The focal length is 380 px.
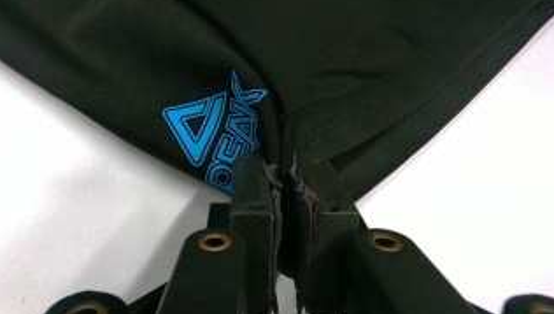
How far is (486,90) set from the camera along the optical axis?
0.491ft

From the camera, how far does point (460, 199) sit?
5.12 inches

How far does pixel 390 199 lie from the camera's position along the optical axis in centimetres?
12.3

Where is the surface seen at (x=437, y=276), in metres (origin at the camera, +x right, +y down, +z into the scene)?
(0.026, 0.020, 0.065)

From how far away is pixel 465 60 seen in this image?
0.490 ft

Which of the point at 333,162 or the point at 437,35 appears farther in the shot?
the point at 437,35

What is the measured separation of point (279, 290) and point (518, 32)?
141 millimetres

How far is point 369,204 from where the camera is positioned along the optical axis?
0.379 ft

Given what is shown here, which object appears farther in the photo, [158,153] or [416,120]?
[416,120]

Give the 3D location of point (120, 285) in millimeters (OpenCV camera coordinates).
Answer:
(-44, 36, 102)

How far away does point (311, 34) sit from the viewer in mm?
133

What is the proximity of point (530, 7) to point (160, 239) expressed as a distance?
16.8 centimetres

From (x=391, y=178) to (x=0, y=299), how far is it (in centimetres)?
11.8

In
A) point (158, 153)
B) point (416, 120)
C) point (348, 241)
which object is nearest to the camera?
point (348, 241)

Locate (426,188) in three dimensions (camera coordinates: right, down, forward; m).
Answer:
(0.049, 0.011, 0.129)

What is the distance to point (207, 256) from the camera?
0.221 feet

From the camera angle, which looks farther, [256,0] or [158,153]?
[256,0]

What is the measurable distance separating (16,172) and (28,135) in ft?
0.04

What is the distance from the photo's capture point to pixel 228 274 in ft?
0.21

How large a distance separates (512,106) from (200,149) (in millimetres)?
118

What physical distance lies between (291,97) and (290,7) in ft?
0.13

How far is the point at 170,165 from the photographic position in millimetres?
101

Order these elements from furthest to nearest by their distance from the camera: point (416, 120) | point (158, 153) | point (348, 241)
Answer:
point (416, 120) → point (158, 153) → point (348, 241)
